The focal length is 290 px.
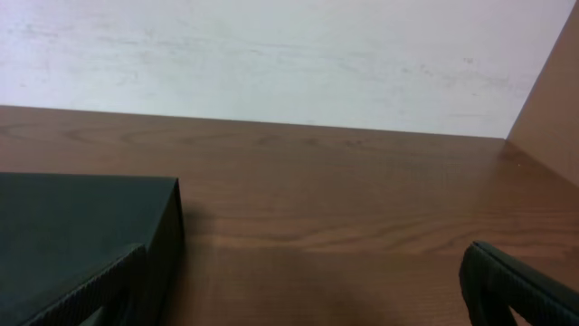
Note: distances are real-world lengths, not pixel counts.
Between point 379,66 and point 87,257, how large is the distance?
54.2 centimetres

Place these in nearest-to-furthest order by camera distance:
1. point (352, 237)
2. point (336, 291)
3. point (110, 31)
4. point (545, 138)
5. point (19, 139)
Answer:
1. point (336, 291)
2. point (352, 237)
3. point (19, 139)
4. point (110, 31)
5. point (545, 138)

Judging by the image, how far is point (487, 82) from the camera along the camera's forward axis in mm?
589

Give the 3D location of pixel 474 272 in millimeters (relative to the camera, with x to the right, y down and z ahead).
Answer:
(55, 32, 85)

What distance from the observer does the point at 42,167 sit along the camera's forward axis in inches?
16.17

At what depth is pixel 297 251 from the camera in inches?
12.68

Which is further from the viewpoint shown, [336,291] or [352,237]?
[352,237]

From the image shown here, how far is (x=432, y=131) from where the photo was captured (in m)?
0.64

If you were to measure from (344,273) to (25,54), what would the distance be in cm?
65.3

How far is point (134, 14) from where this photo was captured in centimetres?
50.0

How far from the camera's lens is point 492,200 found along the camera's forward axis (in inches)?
17.40

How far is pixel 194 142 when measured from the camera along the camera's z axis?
0.51m

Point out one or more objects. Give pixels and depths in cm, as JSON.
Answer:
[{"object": "container", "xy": [81, 222], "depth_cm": 22.1}, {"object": "white wall", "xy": [271, 54], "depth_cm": 54.3}]

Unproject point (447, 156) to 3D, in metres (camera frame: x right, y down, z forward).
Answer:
(0.307, -0.010, 0.558)

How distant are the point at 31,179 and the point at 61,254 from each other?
0.11 m

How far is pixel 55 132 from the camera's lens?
1.630 feet

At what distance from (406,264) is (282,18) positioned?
0.43 metres

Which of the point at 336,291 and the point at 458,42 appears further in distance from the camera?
the point at 458,42
